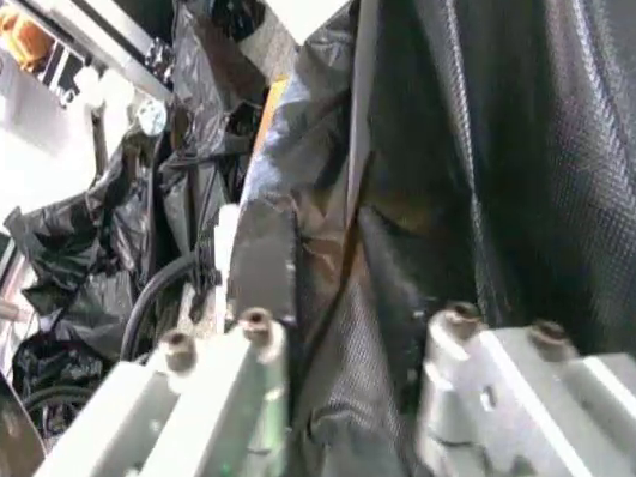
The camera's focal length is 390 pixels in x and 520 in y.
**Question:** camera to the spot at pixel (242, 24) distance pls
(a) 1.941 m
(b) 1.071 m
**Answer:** (b) 1.071 m

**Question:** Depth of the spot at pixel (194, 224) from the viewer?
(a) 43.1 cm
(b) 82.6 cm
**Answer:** (b) 82.6 cm

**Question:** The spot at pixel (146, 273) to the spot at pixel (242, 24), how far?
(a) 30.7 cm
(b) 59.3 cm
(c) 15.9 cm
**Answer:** (b) 59.3 cm

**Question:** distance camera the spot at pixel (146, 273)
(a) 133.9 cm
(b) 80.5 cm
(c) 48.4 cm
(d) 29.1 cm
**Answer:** (b) 80.5 cm

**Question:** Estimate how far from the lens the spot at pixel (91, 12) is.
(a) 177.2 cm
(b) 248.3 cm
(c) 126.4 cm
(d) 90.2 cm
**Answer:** (d) 90.2 cm

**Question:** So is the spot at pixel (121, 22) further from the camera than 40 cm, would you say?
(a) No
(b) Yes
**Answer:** (b) Yes

